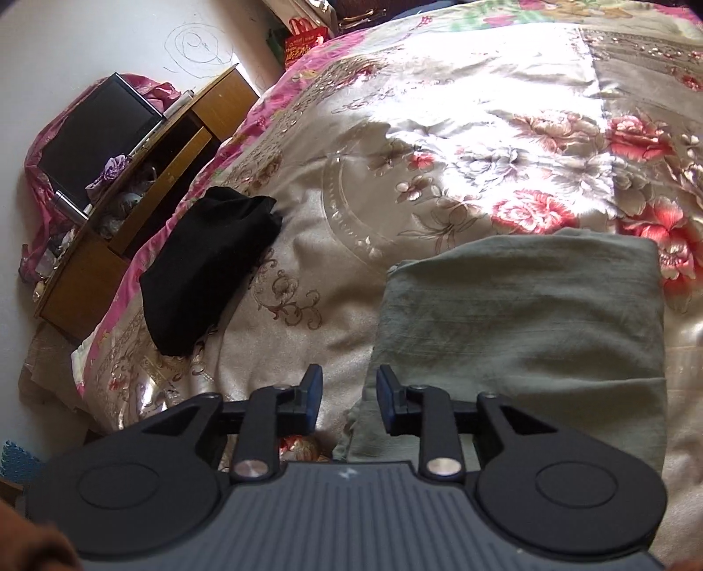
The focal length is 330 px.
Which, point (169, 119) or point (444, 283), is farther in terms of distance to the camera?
point (169, 119)

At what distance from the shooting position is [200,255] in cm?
40.4

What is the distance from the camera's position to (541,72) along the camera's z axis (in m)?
0.351

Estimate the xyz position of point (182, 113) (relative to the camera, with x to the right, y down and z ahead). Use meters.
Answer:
(-0.671, -0.737, 1.054)

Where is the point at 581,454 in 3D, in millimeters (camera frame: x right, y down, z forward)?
(50, 34, 50)

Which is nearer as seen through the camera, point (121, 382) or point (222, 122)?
point (121, 382)

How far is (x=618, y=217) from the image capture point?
20.1 cm

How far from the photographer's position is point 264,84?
193.8cm

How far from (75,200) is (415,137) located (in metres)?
1.421

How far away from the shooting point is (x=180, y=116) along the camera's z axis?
1.048 m

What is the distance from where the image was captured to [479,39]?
19.66 inches

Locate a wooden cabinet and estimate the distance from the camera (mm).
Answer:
(145, 185), 1075 mm

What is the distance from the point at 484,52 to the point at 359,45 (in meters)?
0.579

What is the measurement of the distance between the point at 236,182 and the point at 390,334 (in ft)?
1.845

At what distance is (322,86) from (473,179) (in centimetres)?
61.9

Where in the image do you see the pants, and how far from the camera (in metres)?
[519,316], 0.151 metres

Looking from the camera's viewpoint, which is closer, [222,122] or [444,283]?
[444,283]

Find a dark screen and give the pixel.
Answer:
[97, 136]

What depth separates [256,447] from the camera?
2.44 inches

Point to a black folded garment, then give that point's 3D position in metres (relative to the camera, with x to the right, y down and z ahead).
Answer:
(207, 268), at (-0.177, -0.034, 0.384)

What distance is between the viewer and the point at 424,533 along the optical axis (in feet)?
0.133
